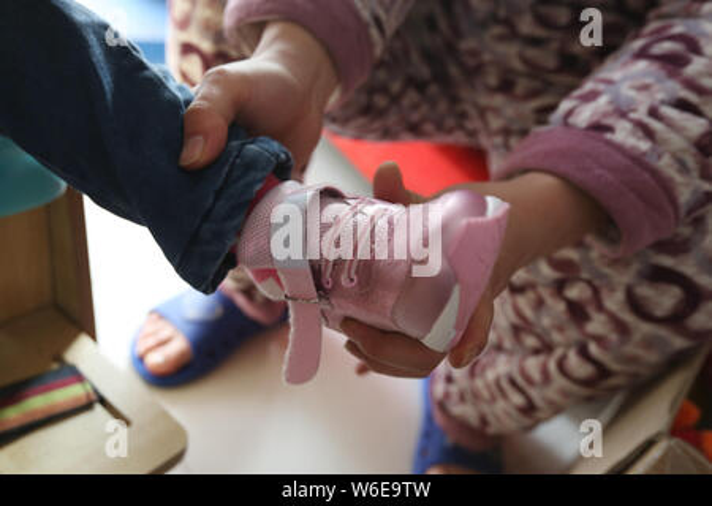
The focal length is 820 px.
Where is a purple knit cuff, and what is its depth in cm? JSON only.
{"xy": [603, 181], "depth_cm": 44.9}
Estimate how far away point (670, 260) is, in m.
0.50
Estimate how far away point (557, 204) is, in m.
0.46
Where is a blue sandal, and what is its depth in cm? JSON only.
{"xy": [203, 332], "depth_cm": 66.5}
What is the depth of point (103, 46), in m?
0.41
